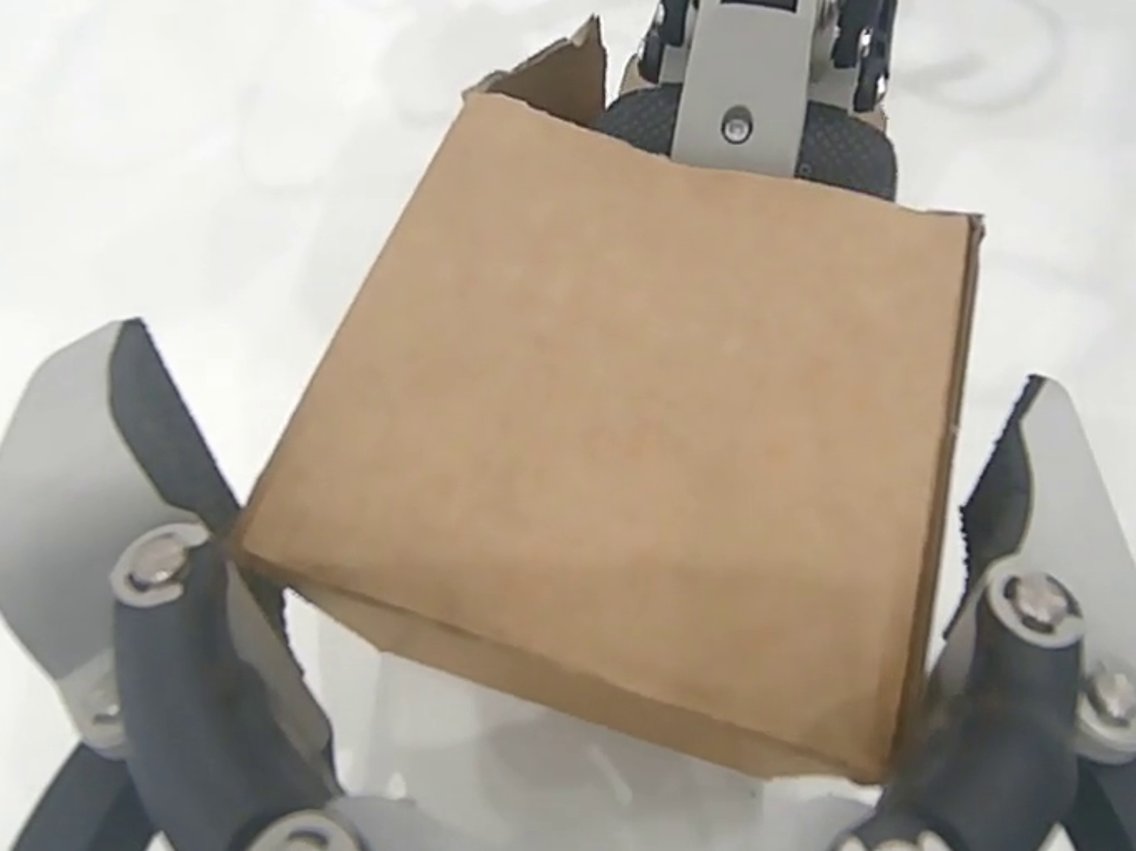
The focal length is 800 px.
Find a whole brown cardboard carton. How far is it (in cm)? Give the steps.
Position in the image: (617, 444)
Edge pixels: (369, 275), (937, 567)
Size in pixels = √((937 − 369)² + (567 − 275)²) = 639 px
Actual size ≈ 8.1 cm
Depth = focal length × actual size / size in pixels = 800 × 8.1 / 639 = 10.1 cm
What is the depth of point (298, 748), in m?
0.072
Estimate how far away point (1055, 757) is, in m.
0.070
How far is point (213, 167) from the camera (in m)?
0.225
